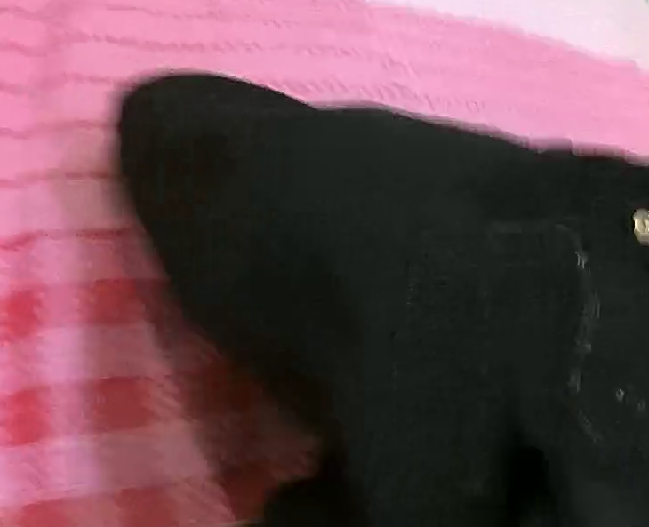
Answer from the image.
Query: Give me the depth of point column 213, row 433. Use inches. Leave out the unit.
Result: 5.0
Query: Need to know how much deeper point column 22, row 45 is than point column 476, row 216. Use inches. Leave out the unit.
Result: 0.9
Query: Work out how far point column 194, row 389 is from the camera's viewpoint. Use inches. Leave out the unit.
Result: 5.2
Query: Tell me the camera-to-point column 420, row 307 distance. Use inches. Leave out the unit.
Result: 4.7
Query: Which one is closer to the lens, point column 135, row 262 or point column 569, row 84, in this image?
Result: point column 135, row 262
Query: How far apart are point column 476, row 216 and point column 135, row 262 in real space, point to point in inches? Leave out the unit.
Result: 3.7
